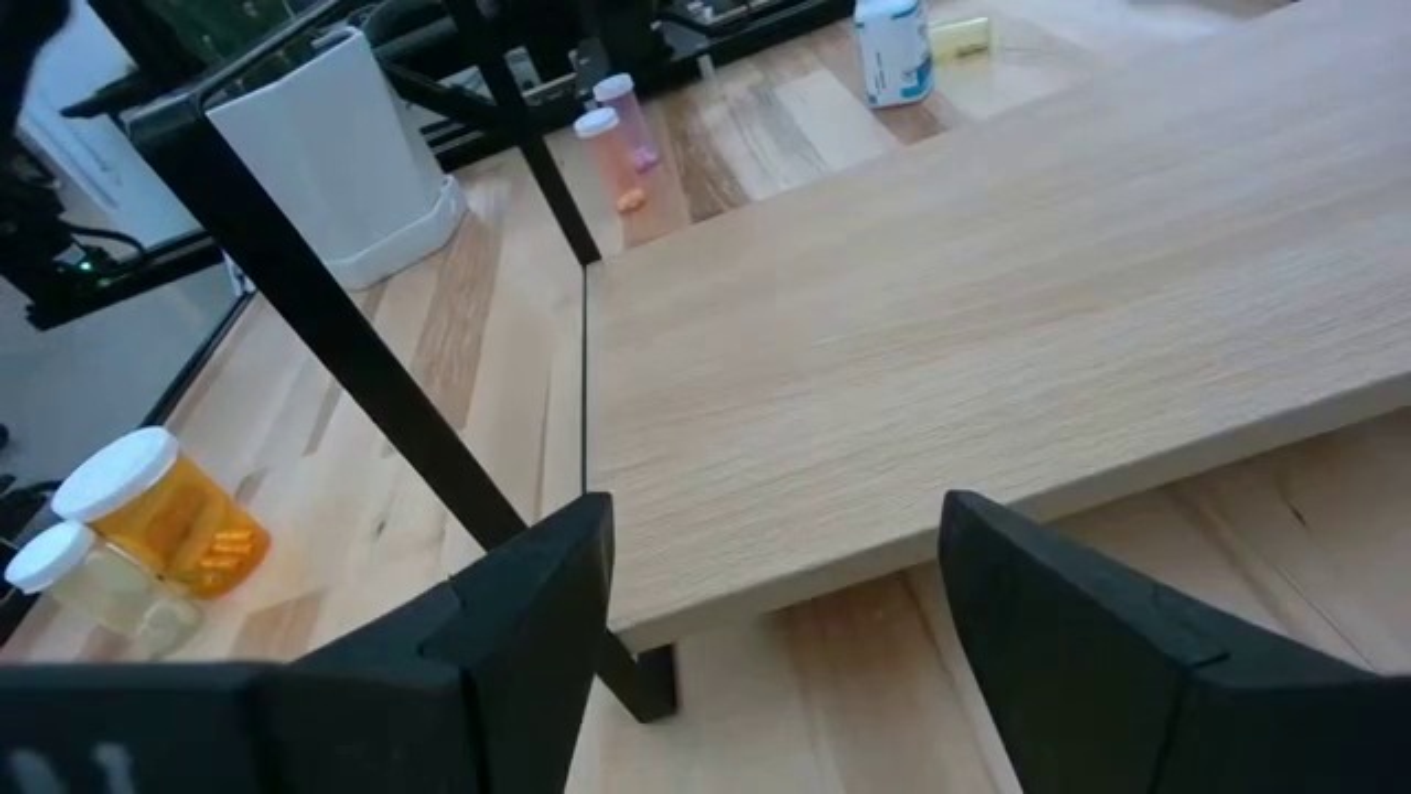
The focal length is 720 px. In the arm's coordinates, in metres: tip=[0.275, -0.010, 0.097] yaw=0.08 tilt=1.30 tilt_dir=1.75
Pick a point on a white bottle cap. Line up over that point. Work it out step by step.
White bottle cap: pixel (128, 464)
Spot straight below the gripper: (864, 717)
Offset right in the picture ≈ -0.267 m
Offset up in the picture ≈ 0.133 m
Picture right, in the arm's axes = (cos(yaw), sin(yaw)) = (cos(0.08), sin(0.08)) = (0.997, 0.080)
Picture up, in the arm's axes = (-sin(yaw), cos(yaw)) = (-0.080, 0.997)
Move = offset right * picture right + offset up * picture up = -0.267 * (0.997, 0.080) + 0.133 * (-0.080, 0.997) = (-0.277, 0.111) m
New position = tip + move = (0.275, -0.010) + (-0.277, 0.111) = (-0.002, 0.101) m
Distance to move = sqrt((-0.277)^2 + 0.111^2) = 0.298 m
Lined up already (within 0.02 m)? 0.298 >= 0.02, so no
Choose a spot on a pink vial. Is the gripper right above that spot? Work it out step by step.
Pink vial: pixel (614, 95)
Spot straight below the gripper: (864, 717)
Offset right in the picture ≈ -0.085 m
Offset up in the picture ≈ 0.401 m
Picture right, in the arm's axes = (cos(yaw), sin(yaw)) = (cos(0.08), sin(0.08)) = (0.997, 0.080)
Picture up, in the arm's axes = (-sin(yaw), cos(yaw)) = (-0.080, 0.997)
Move = offset right * picture right + offset up * picture up = -0.085 * (0.997, 0.080) + 0.401 * (-0.080, 0.997) = (-0.117, 0.393) m
New position = tip + move = (0.275, -0.010) + (-0.117, 0.393) = (0.158, 0.383) m
Distance to move = sqrt((-0.117)^2 + 0.393^2) = 0.410 m
Lined up (within 0.02 m)? 0.410 >= 0.02, so no
